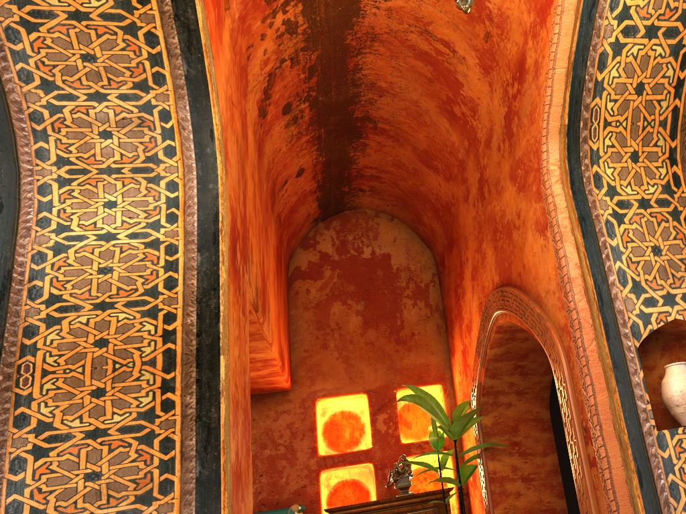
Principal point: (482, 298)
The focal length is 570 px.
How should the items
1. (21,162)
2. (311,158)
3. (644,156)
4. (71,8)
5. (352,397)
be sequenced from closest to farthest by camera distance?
(71,8) < (21,162) < (644,156) < (311,158) < (352,397)

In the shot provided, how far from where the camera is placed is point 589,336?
3.46m

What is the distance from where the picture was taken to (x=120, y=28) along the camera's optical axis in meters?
2.92

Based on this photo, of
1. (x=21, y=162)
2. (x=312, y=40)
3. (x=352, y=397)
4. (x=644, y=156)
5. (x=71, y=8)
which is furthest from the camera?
(x=352, y=397)

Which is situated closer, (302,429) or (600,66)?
(600,66)

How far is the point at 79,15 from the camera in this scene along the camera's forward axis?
2.85 metres

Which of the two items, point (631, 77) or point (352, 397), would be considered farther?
point (352, 397)

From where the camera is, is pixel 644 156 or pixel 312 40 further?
pixel 312 40

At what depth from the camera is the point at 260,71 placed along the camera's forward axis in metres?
4.56

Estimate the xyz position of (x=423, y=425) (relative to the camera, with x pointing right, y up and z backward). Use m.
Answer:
(-0.78, -1.83, -8.16)

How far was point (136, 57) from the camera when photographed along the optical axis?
3.00 m

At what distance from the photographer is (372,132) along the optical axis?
6.55 m

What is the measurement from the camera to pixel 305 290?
7.64m

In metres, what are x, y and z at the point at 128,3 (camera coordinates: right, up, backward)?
(-1.80, 1.48, -2.88)

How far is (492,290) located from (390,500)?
2736 millimetres

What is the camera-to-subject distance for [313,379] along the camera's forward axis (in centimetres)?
728

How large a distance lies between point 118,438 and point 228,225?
1229mm

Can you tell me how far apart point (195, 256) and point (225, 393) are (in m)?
0.78

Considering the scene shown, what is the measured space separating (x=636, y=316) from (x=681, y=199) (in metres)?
0.98

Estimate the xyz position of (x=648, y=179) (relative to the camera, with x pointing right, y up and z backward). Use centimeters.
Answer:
(114, 82, -395)

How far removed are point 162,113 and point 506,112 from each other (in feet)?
8.43

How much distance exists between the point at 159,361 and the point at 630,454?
102 inches

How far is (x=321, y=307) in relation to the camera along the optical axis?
762cm
